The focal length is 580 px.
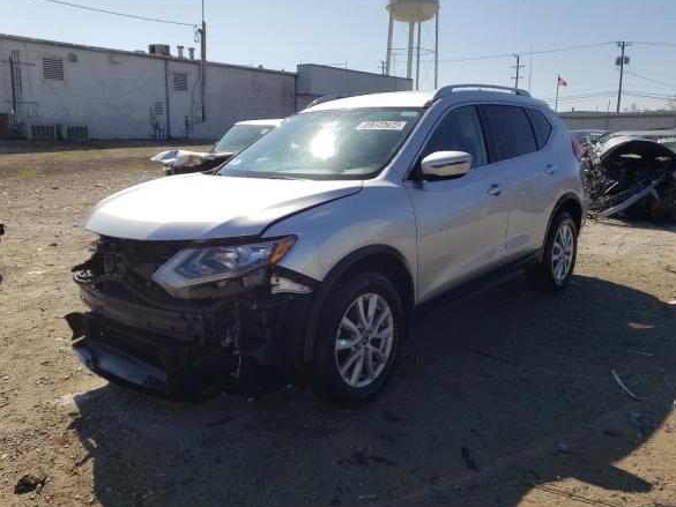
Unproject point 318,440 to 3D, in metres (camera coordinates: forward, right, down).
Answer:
(3.22, -0.11, 1.03)

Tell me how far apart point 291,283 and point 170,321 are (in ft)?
2.02

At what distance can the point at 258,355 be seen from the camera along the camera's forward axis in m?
2.88

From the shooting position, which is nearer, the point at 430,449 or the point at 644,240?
the point at 430,449

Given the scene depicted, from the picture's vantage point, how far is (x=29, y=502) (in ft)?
8.95

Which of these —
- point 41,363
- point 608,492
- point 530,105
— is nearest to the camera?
point 608,492

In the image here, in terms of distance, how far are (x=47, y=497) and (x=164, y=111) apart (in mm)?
31584

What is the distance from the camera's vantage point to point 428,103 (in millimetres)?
4140

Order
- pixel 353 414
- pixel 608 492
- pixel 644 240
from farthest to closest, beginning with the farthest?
1. pixel 644 240
2. pixel 353 414
3. pixel 608 492

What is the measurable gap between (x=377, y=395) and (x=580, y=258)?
498cm

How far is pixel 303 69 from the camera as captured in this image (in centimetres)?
3760

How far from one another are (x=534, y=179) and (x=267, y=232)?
292cm

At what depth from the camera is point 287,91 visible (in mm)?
37549

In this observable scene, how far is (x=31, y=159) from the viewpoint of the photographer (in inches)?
756

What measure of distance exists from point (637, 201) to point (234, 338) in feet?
31.5

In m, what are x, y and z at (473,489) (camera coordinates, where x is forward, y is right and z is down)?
(2.79, 0.65, 1.13)

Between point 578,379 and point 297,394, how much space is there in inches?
75.0

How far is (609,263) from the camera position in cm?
723

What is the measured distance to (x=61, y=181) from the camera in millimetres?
14284

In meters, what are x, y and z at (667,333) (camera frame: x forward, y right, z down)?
(4.80, 2.74, 0.66)

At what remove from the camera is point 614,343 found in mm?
4576

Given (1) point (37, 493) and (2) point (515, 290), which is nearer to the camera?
(1) point (37, 493)

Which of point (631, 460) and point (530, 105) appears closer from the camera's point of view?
point (631, 460)
